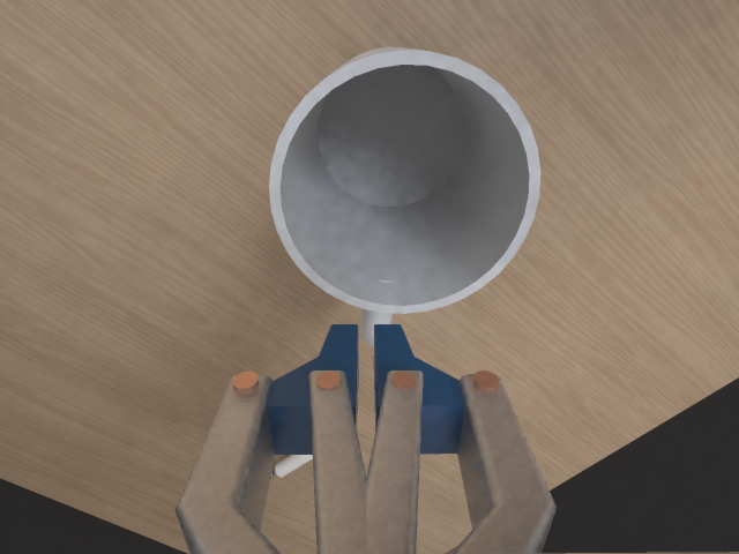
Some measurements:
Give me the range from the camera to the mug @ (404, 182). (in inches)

8.1in

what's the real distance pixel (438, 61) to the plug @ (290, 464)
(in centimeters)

28.2cm

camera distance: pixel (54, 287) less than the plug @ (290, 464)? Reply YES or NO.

YES

